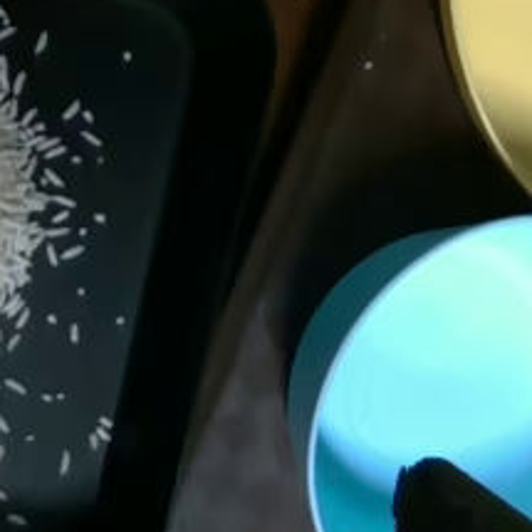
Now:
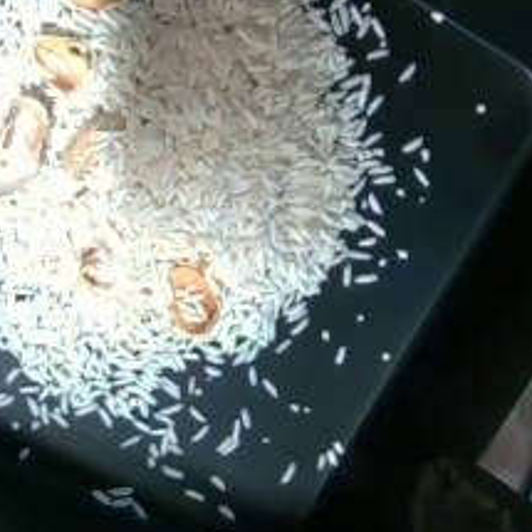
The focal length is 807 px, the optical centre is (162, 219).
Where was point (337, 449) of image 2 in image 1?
[105, 423]
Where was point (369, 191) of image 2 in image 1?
[44, 167]
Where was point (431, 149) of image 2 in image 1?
[92, 109]
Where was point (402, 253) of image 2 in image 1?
[99, 217]
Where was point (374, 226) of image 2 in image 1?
[62, 199]
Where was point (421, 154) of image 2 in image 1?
[84, 116]
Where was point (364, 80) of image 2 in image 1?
[0, 62]
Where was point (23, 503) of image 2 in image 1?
out of view
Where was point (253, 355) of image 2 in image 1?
out of view
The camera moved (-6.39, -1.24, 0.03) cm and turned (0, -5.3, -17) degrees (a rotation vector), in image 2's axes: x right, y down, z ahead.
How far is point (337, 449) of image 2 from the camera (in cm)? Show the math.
In image 1: (105, 423)
Lens distortion: small
Without the rotation = (105, 423) rotated by (0, 5.3, 17) degrees = (122, 407)
Disparity in x = 122 − 337 = -215 px
Pixels from centre = 122 − 162 = -40 px
Depth = (focal length × move right − pixels from centre × move ahead) ÷ disparity = (807 × (-6.39) − (-40) × 0.03) ÷ (-215) = (-5156.73 − (-1.2)) ÷ (-215) = -5155.53 ÷ (-215) = 24.0 cm
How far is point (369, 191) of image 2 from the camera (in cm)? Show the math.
In image 1: (44, 167)
Lens distortion: small
Without the rotation = (44, 167) rotated by (0, 5.3, 17) degrees = (138, 146)
Disparity in x = 138 − 369 = -231 px
Pixels from centre = 138 − 162 = -24 px
Depth = (focal length × move right − pixels from centre × move ahead) ÷ disparity = (807 × (-6.39) − (-24) × 0.03) ÷ (-231) = (-5156.73 − (-0.72)) ÷ (-231) = -5156.01 ÷ (-231) = 22.3 cm
